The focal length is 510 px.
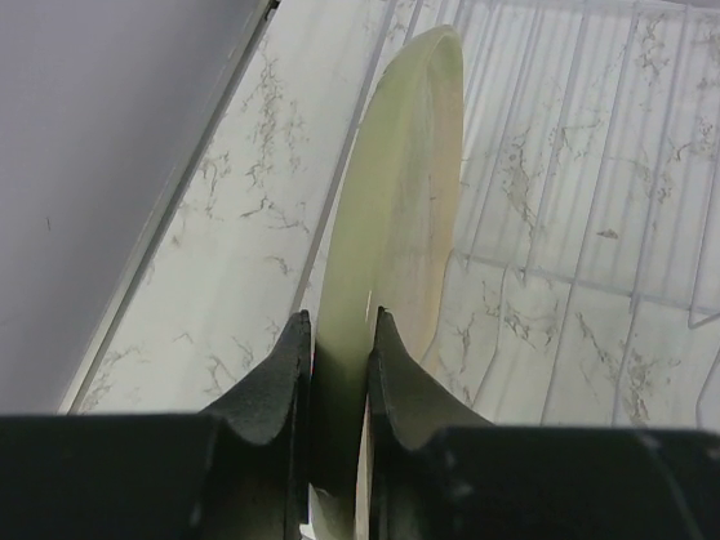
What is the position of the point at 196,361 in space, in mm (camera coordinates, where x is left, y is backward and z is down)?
(113, -348, 63)

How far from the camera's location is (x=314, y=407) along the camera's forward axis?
0.348ft

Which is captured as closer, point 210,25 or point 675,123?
point 675,123

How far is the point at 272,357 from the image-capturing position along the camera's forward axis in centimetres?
10.6

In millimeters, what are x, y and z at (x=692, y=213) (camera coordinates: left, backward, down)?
(-202, -308, -35)

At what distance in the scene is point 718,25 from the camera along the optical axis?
331 mm

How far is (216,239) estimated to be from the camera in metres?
0.366

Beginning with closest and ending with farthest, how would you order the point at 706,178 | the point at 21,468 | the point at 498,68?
the point at 21,468
the point at 706,178
the point at 498,68

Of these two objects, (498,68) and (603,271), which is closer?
(603,271)

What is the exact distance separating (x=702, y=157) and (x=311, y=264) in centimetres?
25.7

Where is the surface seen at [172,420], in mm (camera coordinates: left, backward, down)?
(13, -36, 11)

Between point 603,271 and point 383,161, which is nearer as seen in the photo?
point 383,161

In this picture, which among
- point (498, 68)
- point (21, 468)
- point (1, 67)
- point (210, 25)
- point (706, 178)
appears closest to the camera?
point (21, 468)

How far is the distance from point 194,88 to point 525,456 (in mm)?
443

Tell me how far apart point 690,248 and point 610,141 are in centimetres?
8.2

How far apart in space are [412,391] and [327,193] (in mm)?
280

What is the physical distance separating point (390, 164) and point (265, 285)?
0.797 ft

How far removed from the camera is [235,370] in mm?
341

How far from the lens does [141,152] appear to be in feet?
1.275

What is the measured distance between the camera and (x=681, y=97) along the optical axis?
325 millimetres

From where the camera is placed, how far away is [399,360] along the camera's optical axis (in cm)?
10.5

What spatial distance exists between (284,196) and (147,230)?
12.4 centimetres

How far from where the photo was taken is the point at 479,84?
0.354 meters
